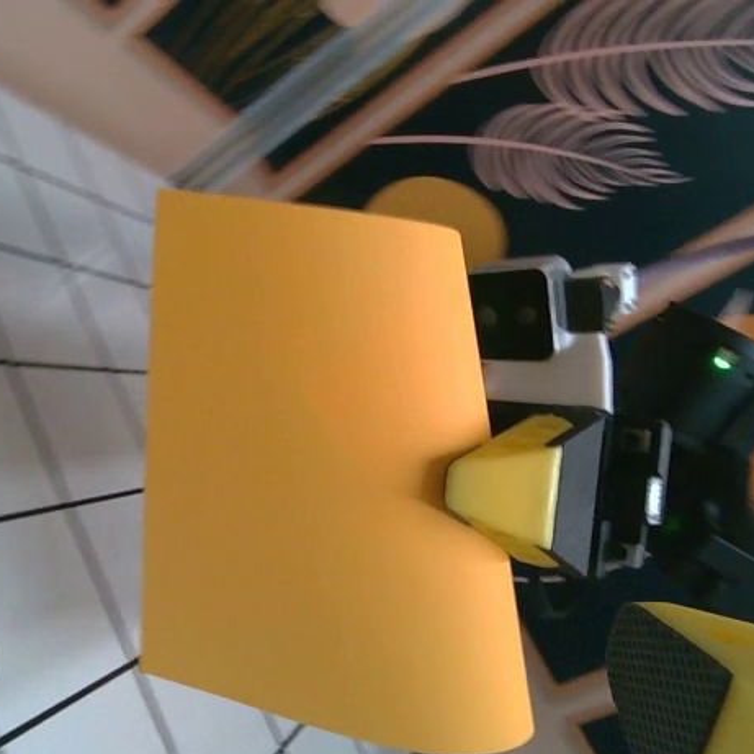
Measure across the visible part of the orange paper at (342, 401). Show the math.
Real span: about 17.8 cm
Endpoints: (336, 731), (346, 211)
Span in pixels = sqrt((346 - 336)^2 + (731 - 211)^2) = 520 px
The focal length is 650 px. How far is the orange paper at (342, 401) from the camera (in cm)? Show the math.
Distance = focal length * real span / span in pixels = 650 * 17.8 / 520 = 22.2 cm
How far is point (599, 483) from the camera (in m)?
0.252
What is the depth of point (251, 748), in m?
0.416
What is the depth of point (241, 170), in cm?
86.9
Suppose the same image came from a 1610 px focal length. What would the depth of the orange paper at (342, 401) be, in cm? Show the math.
Distance = focal length * real span / span in pixels = 1610 * 17.8 / 520 = 55.1 cm
